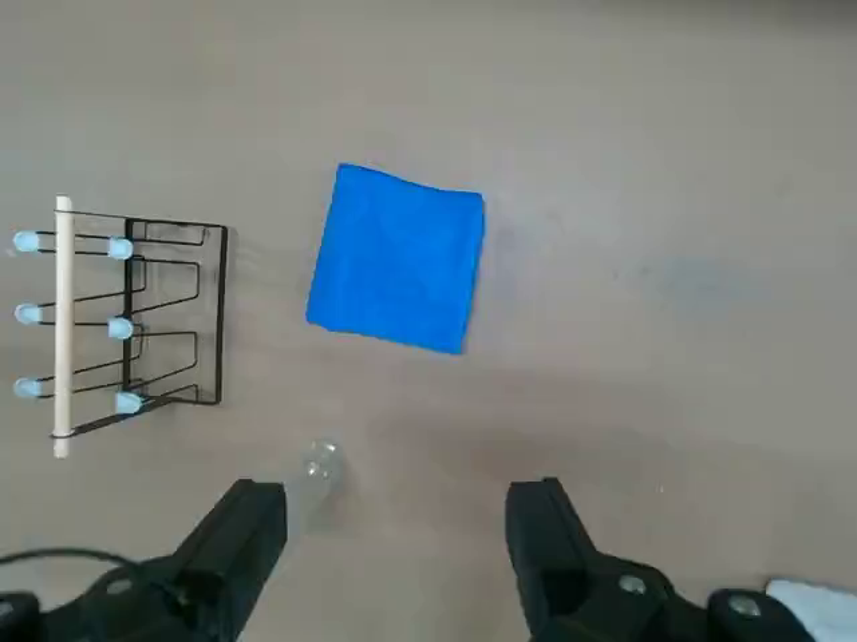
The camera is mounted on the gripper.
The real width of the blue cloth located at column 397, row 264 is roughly 18 cm.
